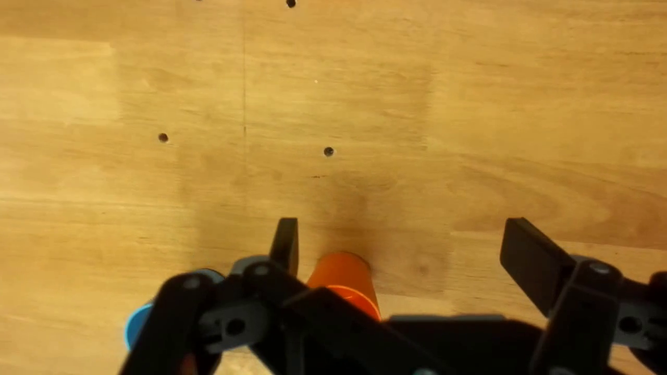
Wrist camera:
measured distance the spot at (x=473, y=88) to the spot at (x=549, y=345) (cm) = 28.4
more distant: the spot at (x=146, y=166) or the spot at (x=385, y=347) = spot at (x=146, y=166)
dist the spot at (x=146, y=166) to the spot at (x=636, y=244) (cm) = 46.5
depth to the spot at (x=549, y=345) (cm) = 7.5
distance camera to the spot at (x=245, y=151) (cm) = 35.9
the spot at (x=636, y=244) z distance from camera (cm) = 34.9
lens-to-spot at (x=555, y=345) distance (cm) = 7.5
